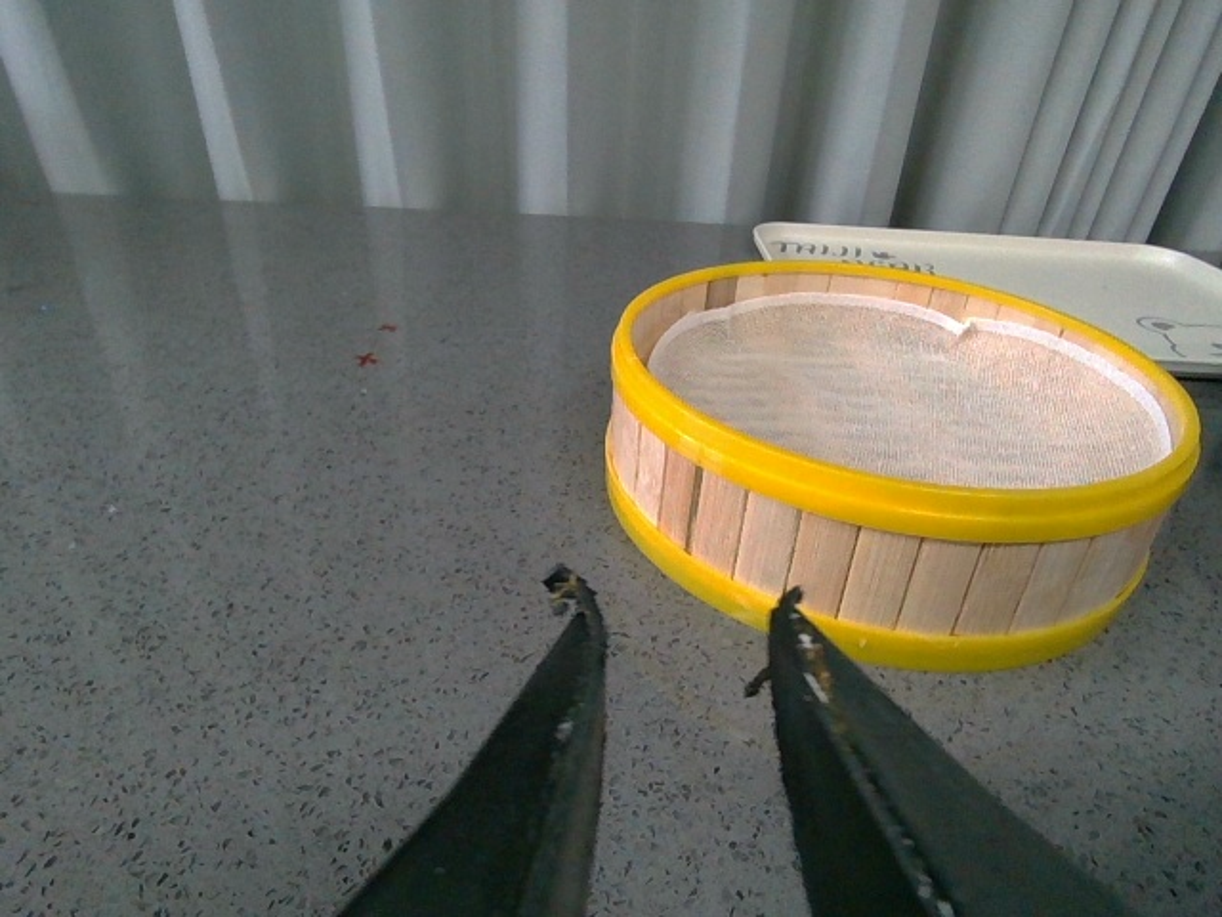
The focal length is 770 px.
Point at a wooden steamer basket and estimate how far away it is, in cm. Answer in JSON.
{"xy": [923, 574], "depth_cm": 22.0}
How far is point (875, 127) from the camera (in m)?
0.652
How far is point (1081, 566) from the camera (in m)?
0.226
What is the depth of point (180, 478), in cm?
31.3
